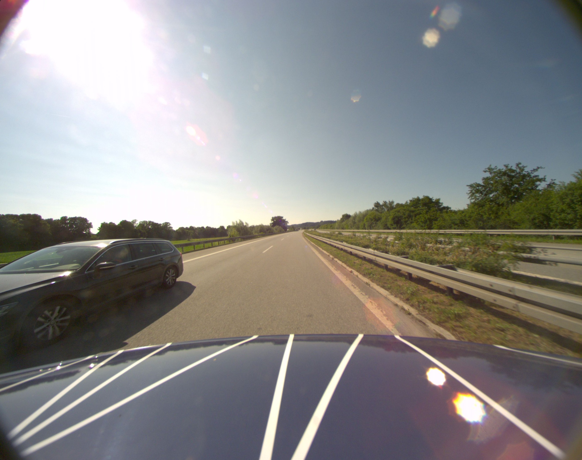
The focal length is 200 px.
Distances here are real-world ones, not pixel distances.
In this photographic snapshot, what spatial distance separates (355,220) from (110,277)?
66851 mm

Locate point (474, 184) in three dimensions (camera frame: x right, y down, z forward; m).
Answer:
(30.69, -8.00, 34.46)

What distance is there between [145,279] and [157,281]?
0.47 m

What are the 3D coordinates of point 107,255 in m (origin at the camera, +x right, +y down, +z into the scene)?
(-3.82, 0.47, 4.23)

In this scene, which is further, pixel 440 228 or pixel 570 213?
pixel 440 228

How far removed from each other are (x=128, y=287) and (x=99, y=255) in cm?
89

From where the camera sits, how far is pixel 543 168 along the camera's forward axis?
94.8 ft

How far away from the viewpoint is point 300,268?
861 centimetres

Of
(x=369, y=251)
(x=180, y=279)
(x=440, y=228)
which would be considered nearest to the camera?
(x=180, y=279)

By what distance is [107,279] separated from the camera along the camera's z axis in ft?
12.3

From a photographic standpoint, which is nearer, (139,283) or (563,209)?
(139,283)

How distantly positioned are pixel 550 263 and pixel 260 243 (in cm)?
2353

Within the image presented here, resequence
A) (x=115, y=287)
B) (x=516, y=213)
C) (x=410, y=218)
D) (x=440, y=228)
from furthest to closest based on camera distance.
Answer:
(x=410, y=218) > (x=440, y=228) > (x=516, y=213) > (x=115, y=287)

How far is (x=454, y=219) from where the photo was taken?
78.0ft

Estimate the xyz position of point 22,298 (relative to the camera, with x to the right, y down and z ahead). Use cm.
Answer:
(-372, 91, 282)

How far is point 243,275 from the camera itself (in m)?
7.84

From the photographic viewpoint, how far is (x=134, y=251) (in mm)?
4738

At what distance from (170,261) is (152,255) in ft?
2.06

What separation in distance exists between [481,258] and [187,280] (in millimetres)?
8255

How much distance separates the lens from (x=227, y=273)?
26.8ft

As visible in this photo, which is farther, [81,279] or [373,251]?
[373,251]

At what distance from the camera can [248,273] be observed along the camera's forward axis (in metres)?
8.09

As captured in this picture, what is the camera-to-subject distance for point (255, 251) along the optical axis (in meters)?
16.5
